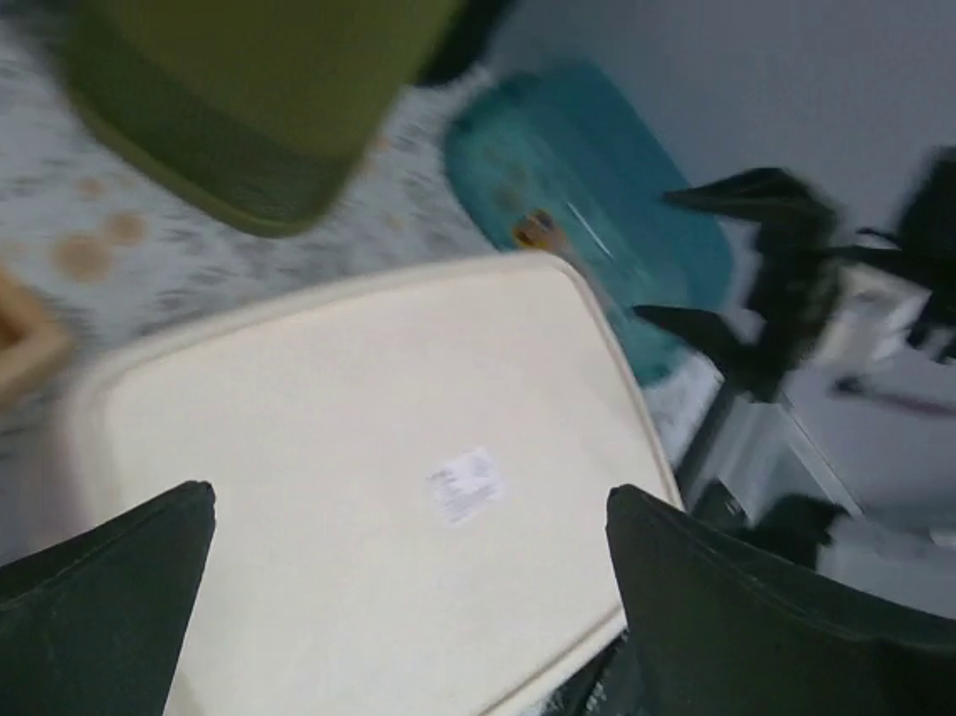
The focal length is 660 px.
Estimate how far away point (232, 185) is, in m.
0.493
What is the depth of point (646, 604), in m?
0.124
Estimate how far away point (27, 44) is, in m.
0.490
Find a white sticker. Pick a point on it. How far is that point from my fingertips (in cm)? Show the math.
Where the fingertips would meet: at (405, 494), depth ≈ 14.9 cm
White sticker: at (469, 483), depth ≈ 35.2 cm
Forward = object depth − fingertip depth = 35.2 − 14.9 = 20.3 cm
Right of the fingertips ≈ 2.9 cm
Down from the fingertips ≈ 1.9 cm
Total distance = √(forward² + right² + down²) = √(20.3² + 2.9² + 1.9²) = 20.6 cm
